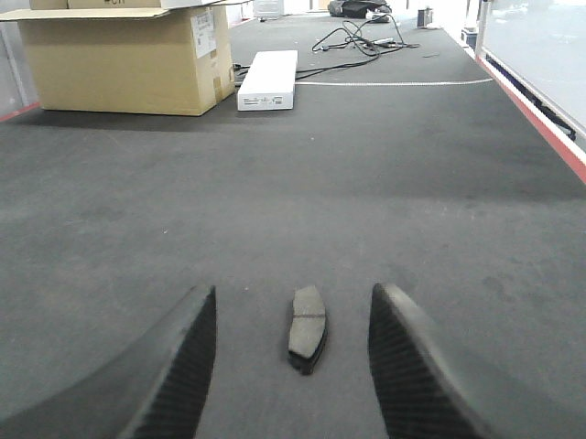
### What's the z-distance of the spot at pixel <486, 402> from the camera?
Roughly 68 mm.

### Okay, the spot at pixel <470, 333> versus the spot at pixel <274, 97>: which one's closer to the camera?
The spot at pixel <470, 333>.

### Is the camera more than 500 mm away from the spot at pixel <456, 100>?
Yes.

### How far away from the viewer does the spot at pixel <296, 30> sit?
Roughly 2504 mm.

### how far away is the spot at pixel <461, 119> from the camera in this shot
Roughly 1017 mm.

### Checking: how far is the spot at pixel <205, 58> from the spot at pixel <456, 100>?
Roughly 637 mm.

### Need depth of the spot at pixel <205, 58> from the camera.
Roughly 1111 mm.

